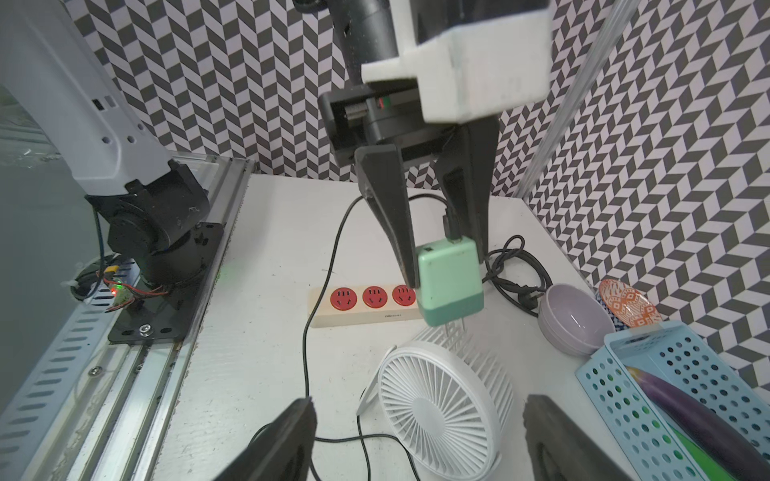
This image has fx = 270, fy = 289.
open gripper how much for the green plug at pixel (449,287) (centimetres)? Roughly 3.8 centimetres
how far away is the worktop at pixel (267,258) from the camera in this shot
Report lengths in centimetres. Roughly 43.4 centimetres
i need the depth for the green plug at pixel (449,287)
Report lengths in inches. Roughly 6.2 inches
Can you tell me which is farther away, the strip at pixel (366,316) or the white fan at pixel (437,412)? The strip
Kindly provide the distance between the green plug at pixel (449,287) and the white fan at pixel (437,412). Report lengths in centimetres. Roughly 14.2 centimetres
